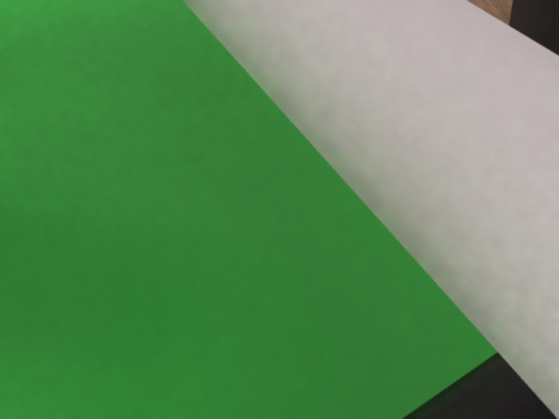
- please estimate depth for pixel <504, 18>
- The depth of pixel <504, 18> is 2.659 meters.
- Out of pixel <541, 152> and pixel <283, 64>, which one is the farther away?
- Of pixel <541, 152> and pixel <283, 64>, the camera is farther from pixel <283, 64>.
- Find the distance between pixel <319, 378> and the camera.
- The depth at pixel <319, 378> is 0.450 meters.
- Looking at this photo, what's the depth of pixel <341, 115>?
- The distance between the lens and pixel <341, 115> is 0.224 meters.
